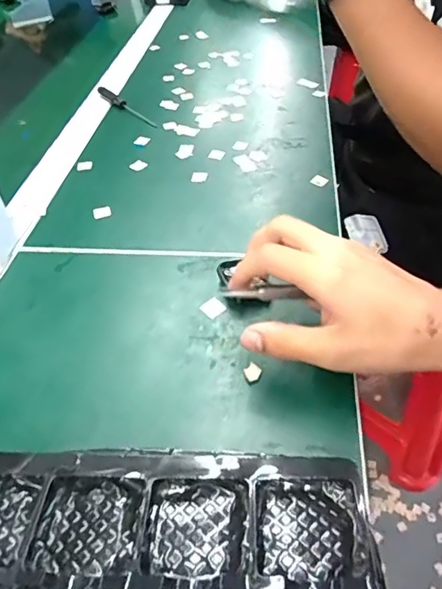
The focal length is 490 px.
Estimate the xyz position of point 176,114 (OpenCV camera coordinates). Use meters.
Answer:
(-0.058, -0.238, 0.619)

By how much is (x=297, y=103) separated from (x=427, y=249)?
25.9cm

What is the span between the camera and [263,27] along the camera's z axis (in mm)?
839

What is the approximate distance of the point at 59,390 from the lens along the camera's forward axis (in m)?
0.345

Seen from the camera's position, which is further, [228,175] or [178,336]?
[228,175]

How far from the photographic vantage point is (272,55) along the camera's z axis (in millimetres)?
778

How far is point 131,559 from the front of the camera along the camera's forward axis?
0.865 feet

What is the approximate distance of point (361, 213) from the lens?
642mm

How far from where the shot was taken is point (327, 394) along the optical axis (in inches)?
13.43

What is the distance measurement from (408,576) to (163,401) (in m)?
0.770

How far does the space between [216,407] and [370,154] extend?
464mm

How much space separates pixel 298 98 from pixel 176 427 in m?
0.483

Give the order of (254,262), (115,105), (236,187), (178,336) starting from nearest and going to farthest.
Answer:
(254,262) → (178,336) → (236,187) → (115,105)

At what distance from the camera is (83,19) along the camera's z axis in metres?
1.678

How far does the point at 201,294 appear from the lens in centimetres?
40.4

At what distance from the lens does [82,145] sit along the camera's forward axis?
1.947 feet

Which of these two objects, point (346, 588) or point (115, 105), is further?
point (115, 105)

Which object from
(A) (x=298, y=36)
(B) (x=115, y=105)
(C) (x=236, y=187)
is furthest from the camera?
(A) (x=298, y=36)

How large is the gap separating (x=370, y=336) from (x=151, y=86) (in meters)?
0.545

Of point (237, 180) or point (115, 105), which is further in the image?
point (115, 105)

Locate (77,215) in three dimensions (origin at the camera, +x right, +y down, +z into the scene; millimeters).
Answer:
(-142, -82, 490)

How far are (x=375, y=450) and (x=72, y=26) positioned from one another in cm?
169.8

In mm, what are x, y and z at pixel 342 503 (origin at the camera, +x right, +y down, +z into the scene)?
(66, 110, 274)
